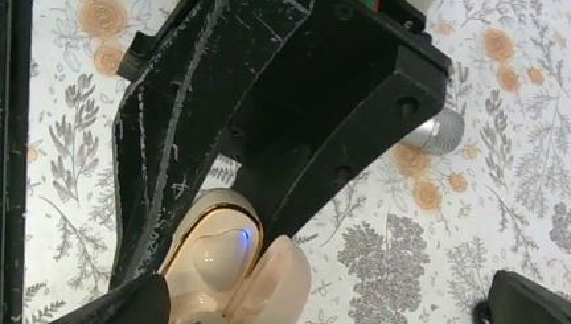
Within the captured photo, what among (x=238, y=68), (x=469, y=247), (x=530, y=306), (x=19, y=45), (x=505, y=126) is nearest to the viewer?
(x=530, y=306)

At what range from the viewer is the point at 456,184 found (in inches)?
21.93

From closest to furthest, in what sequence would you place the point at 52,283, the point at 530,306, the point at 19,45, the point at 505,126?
the point at 530,306 → the point at 52,283 → the point at 19,45 → the point at 505,126

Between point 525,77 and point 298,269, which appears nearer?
point 298,269

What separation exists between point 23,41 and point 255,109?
0.359 metres

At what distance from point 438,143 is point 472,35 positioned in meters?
0.165

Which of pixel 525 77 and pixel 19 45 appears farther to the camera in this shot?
pixel 525 77

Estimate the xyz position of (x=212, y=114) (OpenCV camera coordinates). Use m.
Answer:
(-0.021, -0.014, 0.171)

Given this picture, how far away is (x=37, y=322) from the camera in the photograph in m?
0.426

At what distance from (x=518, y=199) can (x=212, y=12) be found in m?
0.496

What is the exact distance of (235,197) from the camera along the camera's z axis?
0.587ft

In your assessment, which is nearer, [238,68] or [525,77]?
[238,68]

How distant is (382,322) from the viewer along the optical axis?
49.3 centimetres

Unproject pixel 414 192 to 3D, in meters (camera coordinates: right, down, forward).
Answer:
(0.124, 0.029, 0.542)

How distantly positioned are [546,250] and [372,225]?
19.5cm

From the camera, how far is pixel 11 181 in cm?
45.3

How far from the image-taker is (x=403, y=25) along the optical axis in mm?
178

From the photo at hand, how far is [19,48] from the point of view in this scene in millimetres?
488

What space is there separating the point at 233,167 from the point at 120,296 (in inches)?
14.65

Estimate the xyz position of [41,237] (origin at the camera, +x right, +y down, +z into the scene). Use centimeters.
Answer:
(-18.4, 5.8, 44.6)

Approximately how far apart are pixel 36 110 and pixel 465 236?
0.395m

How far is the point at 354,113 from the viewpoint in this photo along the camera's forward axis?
175mm

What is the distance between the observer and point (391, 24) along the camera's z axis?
0.168m
